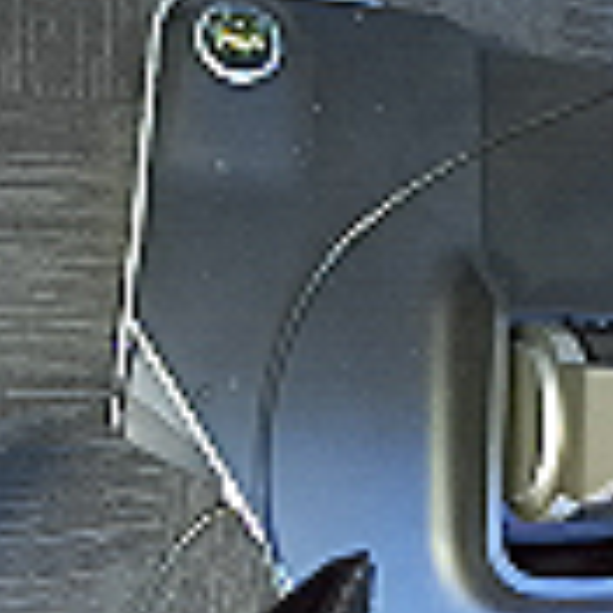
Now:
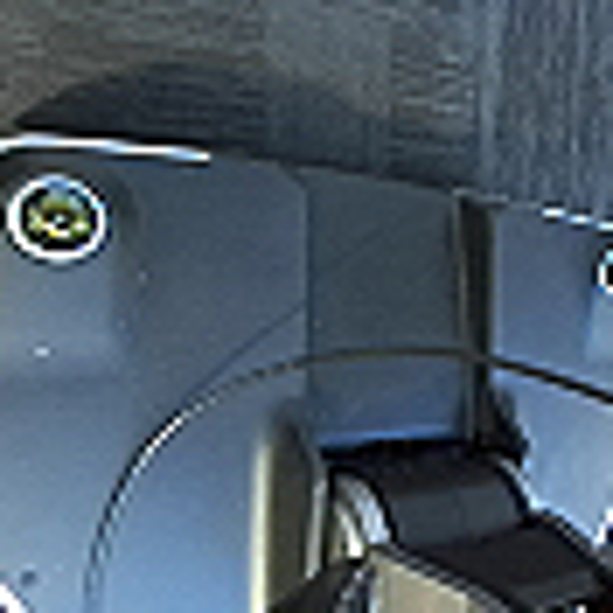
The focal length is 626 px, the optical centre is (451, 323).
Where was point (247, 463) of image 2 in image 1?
[423, 312]
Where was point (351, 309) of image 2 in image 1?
[530, 175]
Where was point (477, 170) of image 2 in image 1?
out of view
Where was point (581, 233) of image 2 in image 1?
out of view
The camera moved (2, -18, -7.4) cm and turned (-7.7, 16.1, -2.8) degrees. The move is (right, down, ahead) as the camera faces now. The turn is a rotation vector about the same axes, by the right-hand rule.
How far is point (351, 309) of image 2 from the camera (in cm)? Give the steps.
Match in image 1: (530, 175)
Lens distortion: small
With the camera's turn undone = (530, 175) rotated by (7.7, -16.1, 2.8) degrees = (362, 82)
Shift in y = 82 − 309 = -227 px
Pixels from centre = 82 − 323 = -241 px
Depth = (focal length × move down − pixels from centre × move ahead) / shift = (626 × (-18) − (-241) × (-7.4)) / (-227) = (-11268 − 1783.4) / (-227) = -13051.4 / (-227) = 57.5 cm
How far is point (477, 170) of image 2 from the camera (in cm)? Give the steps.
Match in image 1: out of view, so can't triangulate
Depth ≈ 94.5 cm
